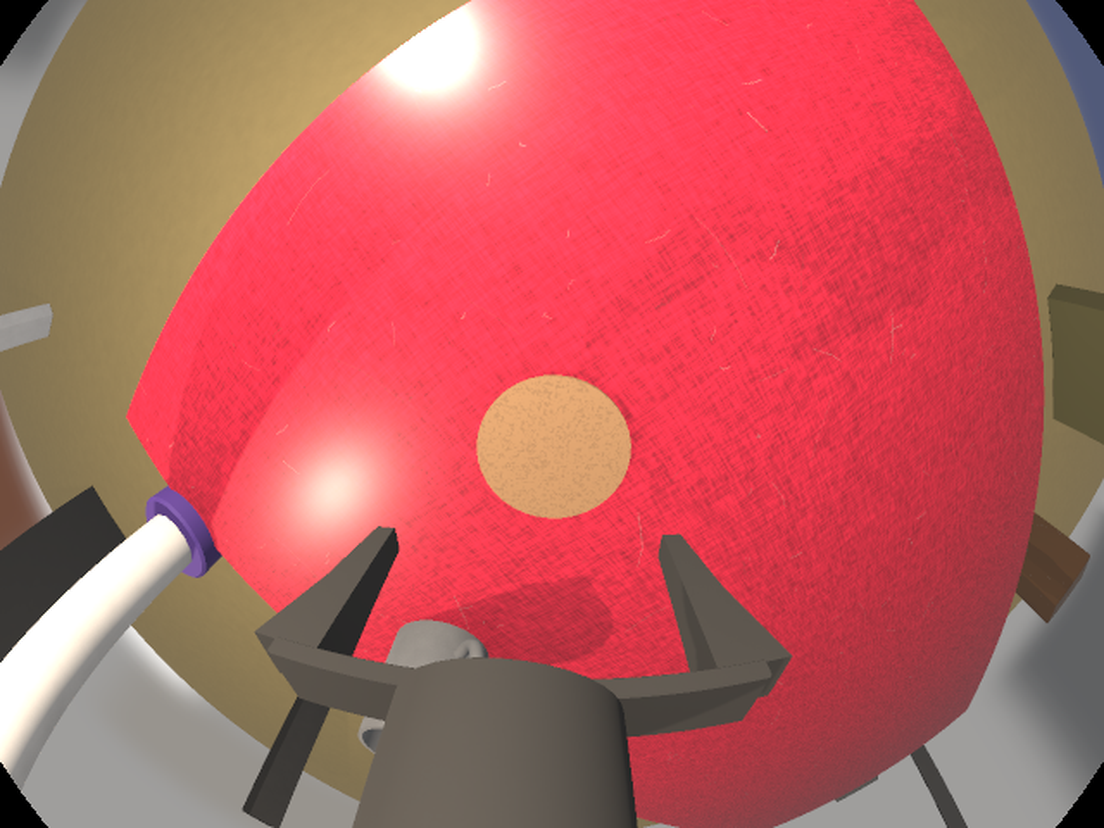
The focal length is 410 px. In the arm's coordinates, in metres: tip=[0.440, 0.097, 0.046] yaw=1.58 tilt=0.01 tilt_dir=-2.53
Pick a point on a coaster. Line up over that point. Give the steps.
Coaster: pixel (554, 447)
Going straight down, the gripper lands at: (537, 454)
Gap right in the picture: about 0.009 m
Gap up in the picture: about 0.005 m
Picture right, in the arm's axes = (cos(yaw), sin(yaw)) = (cos(1.58), sin(1.58)) = (-0.009, 1.000)
Picture up, in the arm's axes = (-sin(yaw), cos(yaw)) = (-1.000, -0.009)
Move = gap right * picture right + gap up * picture up = 0.009 * (-0.009, 1.000) + 0.005 * (-1.000, -0.009) = (-0.005, 0.009) m
Target = tip + move = (0.440, 0.097) + (-0.005, 0.009) = (0.435, 0.106) m
Distance to move = sqrt((-0.005)^2 + 0.009^2) = 0.010 m
Lined up already (within 0.02 m)? 0.010 < 0.02, so yes
